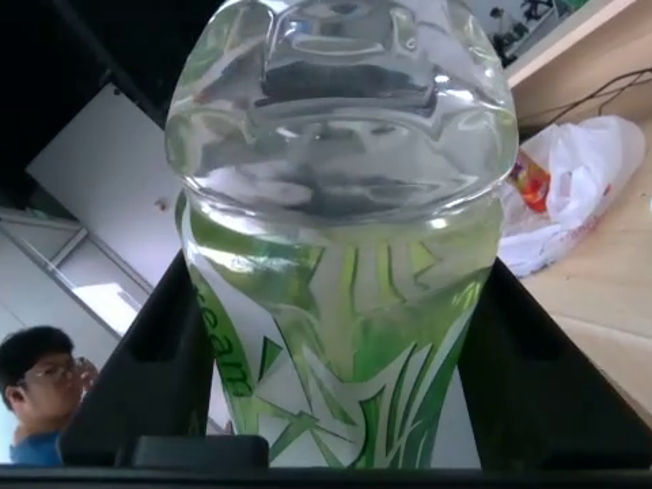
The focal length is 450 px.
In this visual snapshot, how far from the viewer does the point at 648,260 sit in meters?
0.48

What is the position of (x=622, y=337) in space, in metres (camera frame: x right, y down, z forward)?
(0.285, 0.090, 0.442)

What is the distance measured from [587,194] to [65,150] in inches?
135.75

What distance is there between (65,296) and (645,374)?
222.4cm

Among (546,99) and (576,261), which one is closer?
(576,261)

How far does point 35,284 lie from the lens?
199.5 cm

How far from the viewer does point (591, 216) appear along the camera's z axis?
0.59 m

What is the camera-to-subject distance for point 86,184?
10.391ft

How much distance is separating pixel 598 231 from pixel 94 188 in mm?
3356

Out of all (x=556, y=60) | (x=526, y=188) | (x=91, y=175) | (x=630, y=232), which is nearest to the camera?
(x=630, y=232)

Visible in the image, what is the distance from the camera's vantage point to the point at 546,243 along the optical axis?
0.60 metres

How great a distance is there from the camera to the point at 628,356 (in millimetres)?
473

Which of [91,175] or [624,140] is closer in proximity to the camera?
[624,140]

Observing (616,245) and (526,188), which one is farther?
(526,188)

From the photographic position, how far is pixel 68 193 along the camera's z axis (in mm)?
3159

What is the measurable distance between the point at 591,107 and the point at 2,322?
2.38 m

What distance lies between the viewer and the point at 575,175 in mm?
625

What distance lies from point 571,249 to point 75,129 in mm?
3414

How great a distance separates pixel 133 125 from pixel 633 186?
3.27 meters

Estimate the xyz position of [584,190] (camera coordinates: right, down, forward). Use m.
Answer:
(0.339, -0.071, 0.601)

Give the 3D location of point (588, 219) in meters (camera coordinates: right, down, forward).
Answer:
(0.338, -0.033, 0.589)

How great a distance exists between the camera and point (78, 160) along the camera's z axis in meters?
3.13

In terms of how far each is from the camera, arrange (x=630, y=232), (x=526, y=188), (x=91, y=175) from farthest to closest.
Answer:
(x=91, y=175)
(x=526, y=188)
(x=630, y=232)
